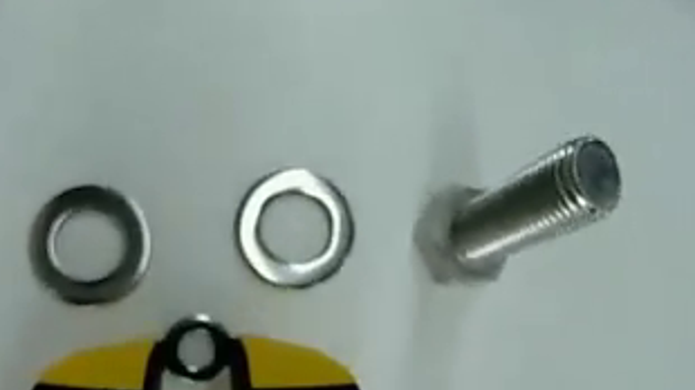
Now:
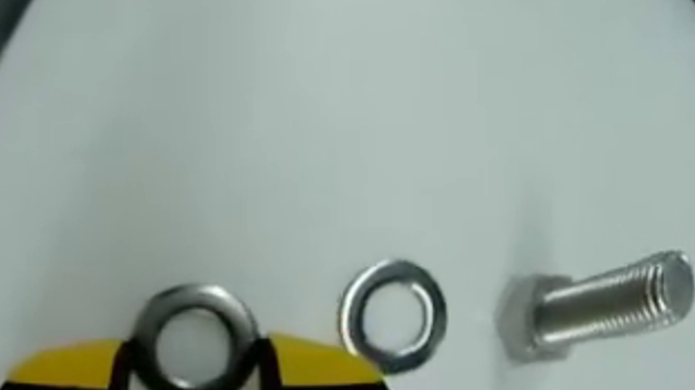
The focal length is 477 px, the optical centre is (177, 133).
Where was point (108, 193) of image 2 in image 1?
[23, 118]
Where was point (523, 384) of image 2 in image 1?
[448, 308]
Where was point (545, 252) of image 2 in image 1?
[468, 160]
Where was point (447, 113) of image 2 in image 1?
[356, 34]
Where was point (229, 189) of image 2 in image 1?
[132, 108]
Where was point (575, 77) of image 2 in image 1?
[504, 4]
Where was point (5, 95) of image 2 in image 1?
out of view
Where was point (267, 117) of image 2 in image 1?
[171, 43]
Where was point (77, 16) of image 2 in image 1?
out of view
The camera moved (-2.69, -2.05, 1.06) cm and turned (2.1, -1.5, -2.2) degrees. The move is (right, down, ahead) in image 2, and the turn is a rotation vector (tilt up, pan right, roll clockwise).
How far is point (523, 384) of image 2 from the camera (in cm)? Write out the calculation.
In image 1: (448, 308)
Lens distortion: too large to triangulate
Depth by eye ≈ 11.0 cm
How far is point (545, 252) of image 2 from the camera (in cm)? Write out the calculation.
In image 1: (468, 160)
Lens distortion: too large to triangulate
Depth by eye ≈ 12.9 cm
